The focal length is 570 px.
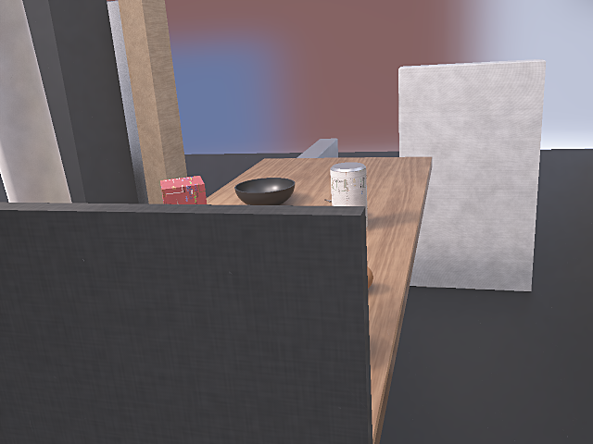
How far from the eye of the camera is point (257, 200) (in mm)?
1223

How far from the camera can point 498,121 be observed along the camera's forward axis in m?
2.228

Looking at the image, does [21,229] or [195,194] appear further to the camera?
[195,194]

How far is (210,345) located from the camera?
0.422m

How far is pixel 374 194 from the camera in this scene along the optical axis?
4.295ft

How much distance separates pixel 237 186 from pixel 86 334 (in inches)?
33.81

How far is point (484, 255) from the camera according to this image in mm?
2410

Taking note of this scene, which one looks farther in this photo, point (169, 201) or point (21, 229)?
point (169, 201)

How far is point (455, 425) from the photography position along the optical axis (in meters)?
1.639

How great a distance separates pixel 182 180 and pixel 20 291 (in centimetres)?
60.5

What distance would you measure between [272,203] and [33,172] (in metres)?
0.611

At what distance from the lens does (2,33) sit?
0.620 metres

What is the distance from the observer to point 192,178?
3.457 feet

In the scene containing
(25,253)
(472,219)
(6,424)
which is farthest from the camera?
(472,219)

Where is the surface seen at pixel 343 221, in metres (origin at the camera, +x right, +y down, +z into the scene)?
(0.030, 0.000, 0.364)

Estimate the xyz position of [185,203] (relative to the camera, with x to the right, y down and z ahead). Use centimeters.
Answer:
(-19.6, -3.4, 101.4)

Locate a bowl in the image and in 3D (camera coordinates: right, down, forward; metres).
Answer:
(265,187), at (-0.072, -0.081, 1.337)

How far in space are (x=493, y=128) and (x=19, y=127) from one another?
6.347 feet
